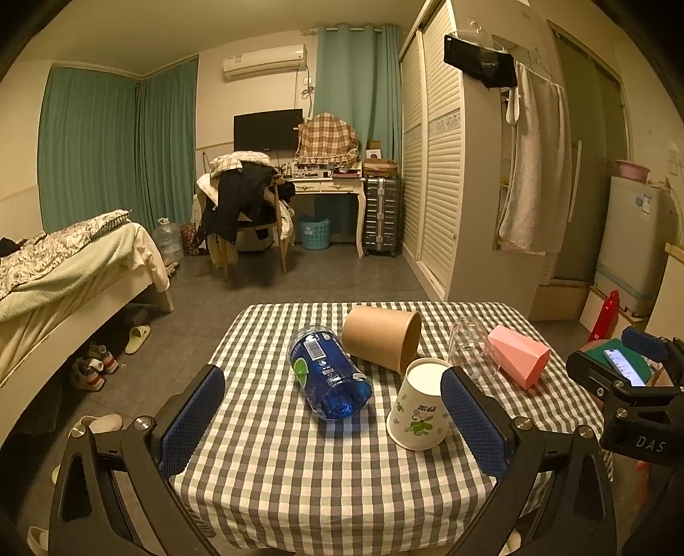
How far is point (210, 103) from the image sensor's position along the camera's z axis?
213.3cm

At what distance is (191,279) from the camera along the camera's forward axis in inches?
75.49

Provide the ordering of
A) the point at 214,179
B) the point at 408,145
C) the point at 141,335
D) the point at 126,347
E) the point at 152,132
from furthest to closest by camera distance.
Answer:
1. the point at 152,132
2. the point at 408,145
3. the point at 214,179
4. the point at 141,335
5. the point at 126,347

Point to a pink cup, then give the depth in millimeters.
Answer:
(517,355), 285 millimeters

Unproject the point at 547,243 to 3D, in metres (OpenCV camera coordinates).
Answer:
(1.154, -0.267, 1.041)

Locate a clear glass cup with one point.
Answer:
(468,347)

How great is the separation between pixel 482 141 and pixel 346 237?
1809mm

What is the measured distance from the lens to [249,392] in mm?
310

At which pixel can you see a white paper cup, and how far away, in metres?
(421, 406), 0.211 metres

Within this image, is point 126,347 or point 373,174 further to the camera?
point 373,174

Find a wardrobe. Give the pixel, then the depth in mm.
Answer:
[449,171], 1282 mm

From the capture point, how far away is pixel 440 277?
150.0 cm

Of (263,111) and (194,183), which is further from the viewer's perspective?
(194,183)

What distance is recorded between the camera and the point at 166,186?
8.522ft

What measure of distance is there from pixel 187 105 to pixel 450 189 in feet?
9.833

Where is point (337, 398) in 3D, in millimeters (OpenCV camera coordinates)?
(5, 107, 254)

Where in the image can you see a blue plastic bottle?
(327, 377)

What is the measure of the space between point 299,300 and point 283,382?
4.188 feet

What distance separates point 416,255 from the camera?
6.404 ft

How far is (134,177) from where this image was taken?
244.0 cm

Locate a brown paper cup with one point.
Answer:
(381, 338)

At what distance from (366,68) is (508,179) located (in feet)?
6.504

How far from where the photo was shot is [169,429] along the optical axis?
61 mm
